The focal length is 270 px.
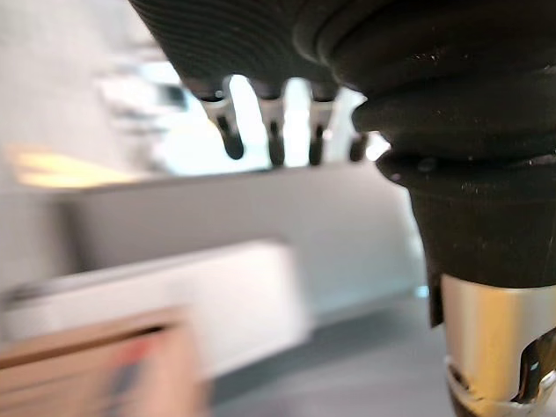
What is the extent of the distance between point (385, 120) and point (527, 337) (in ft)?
0.196

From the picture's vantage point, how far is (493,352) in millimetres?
64

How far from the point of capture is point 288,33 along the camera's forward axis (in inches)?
2.59

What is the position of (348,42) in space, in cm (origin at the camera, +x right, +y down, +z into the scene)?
(1.4, -3.4, 5.4)

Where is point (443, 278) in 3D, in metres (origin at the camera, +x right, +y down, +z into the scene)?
(0.043, 0.018, 0.067)

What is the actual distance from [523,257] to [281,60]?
7.7cm

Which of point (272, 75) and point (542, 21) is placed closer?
point (542, 21)

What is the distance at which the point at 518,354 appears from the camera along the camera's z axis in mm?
61

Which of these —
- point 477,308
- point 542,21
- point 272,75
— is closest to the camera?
point 542,21

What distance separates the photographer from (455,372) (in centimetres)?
7.5

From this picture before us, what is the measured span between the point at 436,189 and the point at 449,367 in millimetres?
59

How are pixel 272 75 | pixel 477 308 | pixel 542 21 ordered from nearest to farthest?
pixel 542 21 → pixel 477 308 → pixel 272 75

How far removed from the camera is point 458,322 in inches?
2.63

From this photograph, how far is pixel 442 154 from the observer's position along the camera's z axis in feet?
0.177

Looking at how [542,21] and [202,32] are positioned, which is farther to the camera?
[202,32]

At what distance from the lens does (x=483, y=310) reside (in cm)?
6.1

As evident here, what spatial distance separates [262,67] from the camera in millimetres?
82

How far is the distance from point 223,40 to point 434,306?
0.314 feet

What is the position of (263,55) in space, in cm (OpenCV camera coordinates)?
(-0.4, -4.3, 7.7)

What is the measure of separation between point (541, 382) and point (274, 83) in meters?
0.117

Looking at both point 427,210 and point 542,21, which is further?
point 427,210

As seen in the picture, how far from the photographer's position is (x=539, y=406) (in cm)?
6.6

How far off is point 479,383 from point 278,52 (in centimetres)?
10.8
